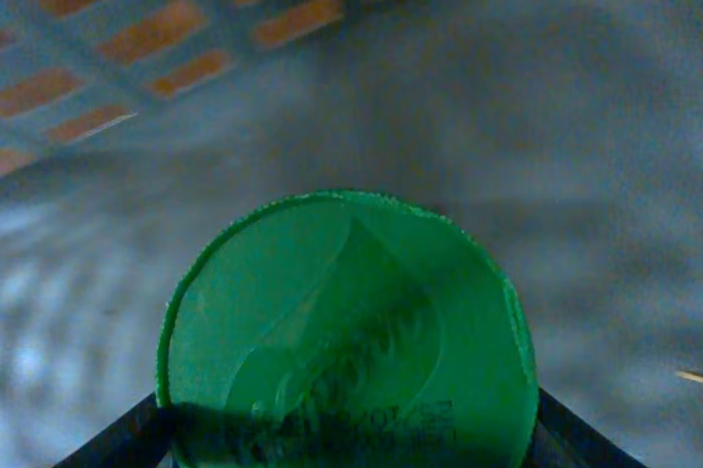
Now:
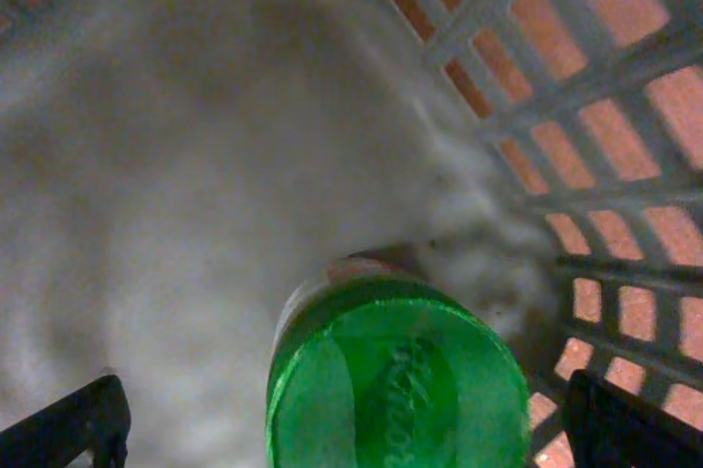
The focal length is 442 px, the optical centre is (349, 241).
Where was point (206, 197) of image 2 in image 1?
hidden
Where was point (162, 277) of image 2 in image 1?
hidden
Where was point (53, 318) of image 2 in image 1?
hidden
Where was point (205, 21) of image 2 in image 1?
[519, 54]
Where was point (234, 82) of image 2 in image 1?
[531, 127]
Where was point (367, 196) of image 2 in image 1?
[646, 292]
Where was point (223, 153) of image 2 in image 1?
[495, 203]
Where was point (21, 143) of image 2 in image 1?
[285, 139]
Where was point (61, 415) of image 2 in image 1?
on the gripper
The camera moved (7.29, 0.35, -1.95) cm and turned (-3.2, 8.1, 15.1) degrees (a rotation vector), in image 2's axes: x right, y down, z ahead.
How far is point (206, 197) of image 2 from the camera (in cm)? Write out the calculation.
Match in image 1: hidden, so can't triangulate
Depth ≈ 17.7 cm
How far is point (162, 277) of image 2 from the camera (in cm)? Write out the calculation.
Match in image 1: hidden, so can't triangulate
Depth ≈ 17.8 cm
